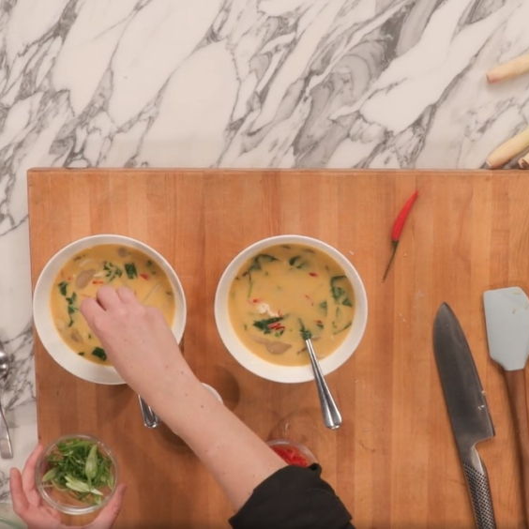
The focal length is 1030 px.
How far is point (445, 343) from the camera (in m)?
1.219
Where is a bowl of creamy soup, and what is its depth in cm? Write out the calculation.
Pixel: (290, 308)
Endpoints: (214, 314), (367, 300)
Apparent size = √((367 − 214)² + (314 − 300)²) = 154 px
True size ≈ 17.6 cm
Depth = focal length × true size / apparent size = 1030 × 17.6 / 154 = 117.7 cm
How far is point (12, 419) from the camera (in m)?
1.304
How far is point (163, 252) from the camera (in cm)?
120.1
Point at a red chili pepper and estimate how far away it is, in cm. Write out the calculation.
Pixel: (399, 229)
Endpoints: (383, 279), (416, 190)
Apparent size = √((416 − 383)² + (279 − 190)²) = 95 px
True size ≈ 11.2 cm
Depth = focal length × true size / apparent size = 1030 × 11.2 / 95 = 121.4 cm
